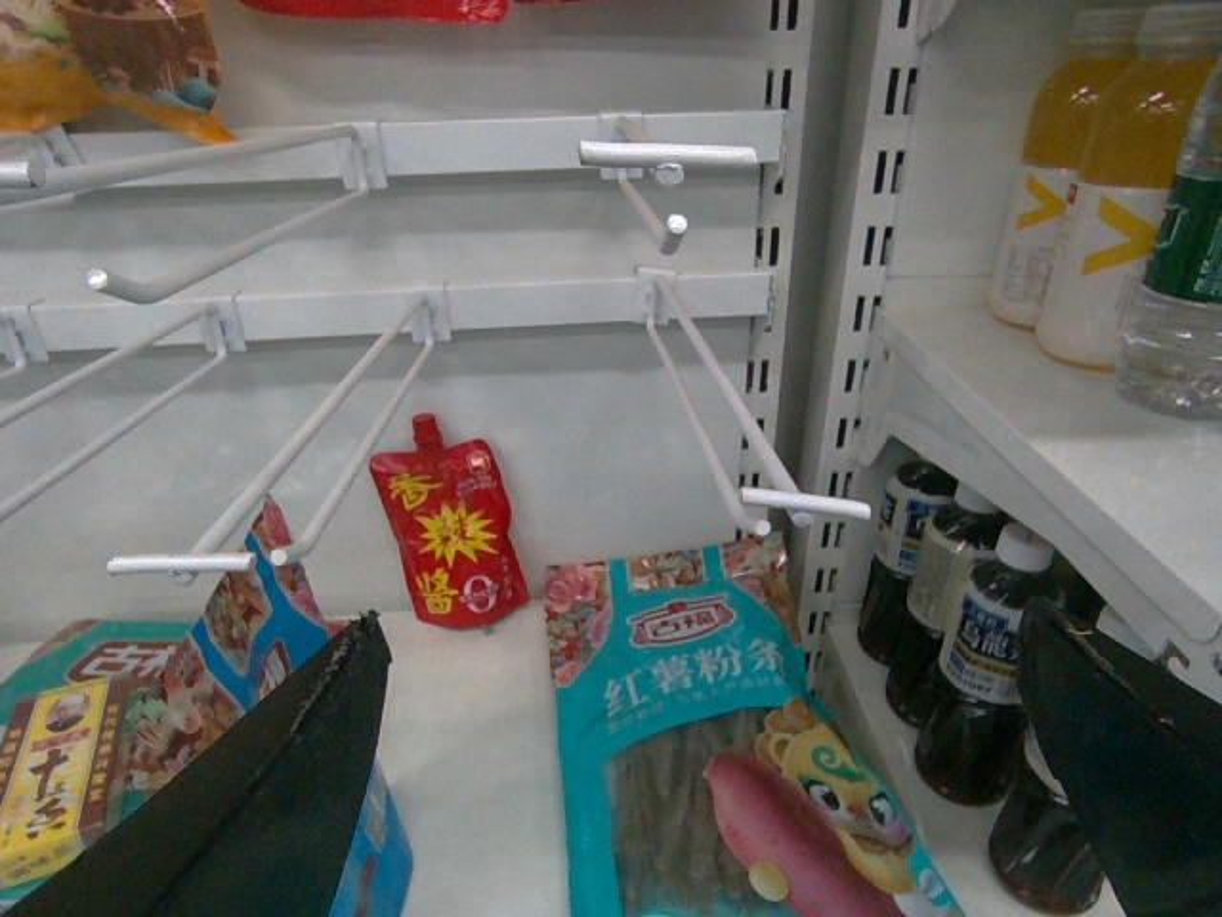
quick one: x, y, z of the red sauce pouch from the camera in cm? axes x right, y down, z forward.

-13.3, 3.5, 58.7

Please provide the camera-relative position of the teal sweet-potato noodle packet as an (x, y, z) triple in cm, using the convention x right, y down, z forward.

6.1, 16.3, 44.2

